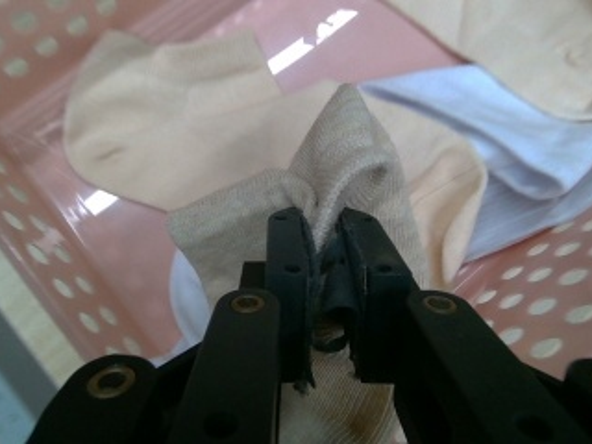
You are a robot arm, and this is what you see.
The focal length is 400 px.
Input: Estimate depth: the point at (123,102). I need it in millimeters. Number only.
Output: 173
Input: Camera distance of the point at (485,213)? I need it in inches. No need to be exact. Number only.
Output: 7
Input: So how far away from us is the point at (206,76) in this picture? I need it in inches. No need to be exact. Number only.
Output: 7
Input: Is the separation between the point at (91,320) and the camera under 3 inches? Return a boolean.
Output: false
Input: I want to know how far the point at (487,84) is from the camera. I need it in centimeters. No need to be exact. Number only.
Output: 19
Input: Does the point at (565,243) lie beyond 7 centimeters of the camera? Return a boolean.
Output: true
